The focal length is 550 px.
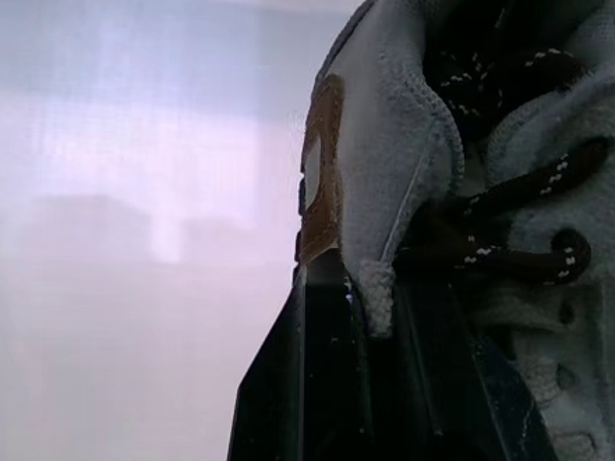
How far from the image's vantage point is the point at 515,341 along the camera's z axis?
86mm

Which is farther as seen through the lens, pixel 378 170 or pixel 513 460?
pixel 378 170

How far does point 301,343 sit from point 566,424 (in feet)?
0.163

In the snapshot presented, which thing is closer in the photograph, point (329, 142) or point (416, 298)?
point (416, 298)

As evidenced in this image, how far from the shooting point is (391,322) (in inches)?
2.92

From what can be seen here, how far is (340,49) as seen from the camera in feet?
0.381

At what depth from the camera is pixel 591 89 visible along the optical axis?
8.4 cm

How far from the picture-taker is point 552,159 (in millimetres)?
85

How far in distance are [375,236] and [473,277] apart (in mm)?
16

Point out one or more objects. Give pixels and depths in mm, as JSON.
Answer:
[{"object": "small grey sneaker", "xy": [533, 96], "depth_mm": 92}]

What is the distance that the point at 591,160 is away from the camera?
81 millimetres

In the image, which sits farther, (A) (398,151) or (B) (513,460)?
(A) (398,151)

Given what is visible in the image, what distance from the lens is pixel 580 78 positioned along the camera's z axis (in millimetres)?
87

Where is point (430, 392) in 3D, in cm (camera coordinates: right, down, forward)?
(1.4, 1.9, 6.4)

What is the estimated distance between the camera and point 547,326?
8.4cm

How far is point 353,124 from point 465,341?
0.042 meters

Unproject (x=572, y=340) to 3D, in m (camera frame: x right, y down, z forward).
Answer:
(0.042, 0.017, 0.087)

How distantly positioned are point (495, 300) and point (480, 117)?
0.107ft
